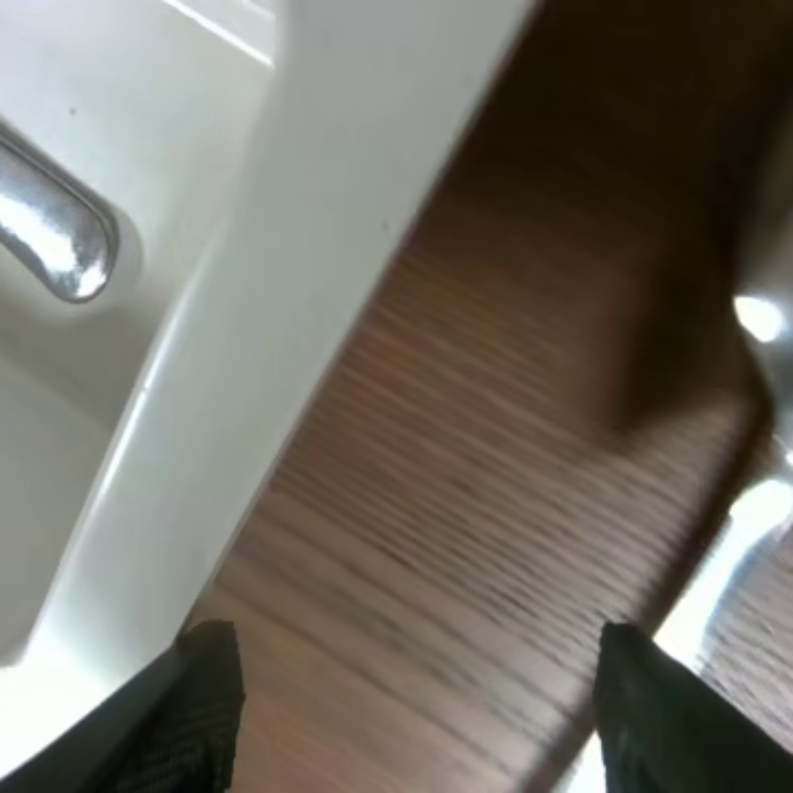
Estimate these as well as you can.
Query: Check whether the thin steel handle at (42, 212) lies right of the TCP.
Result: no
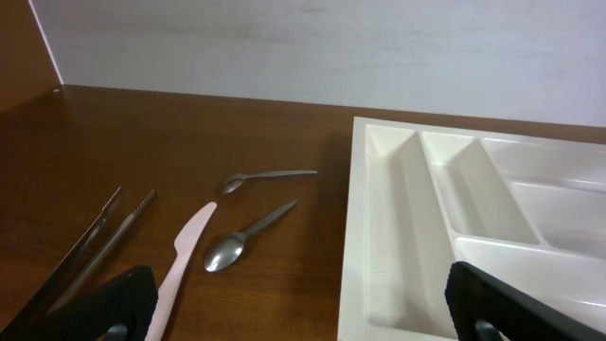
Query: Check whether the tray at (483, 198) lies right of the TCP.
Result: yes
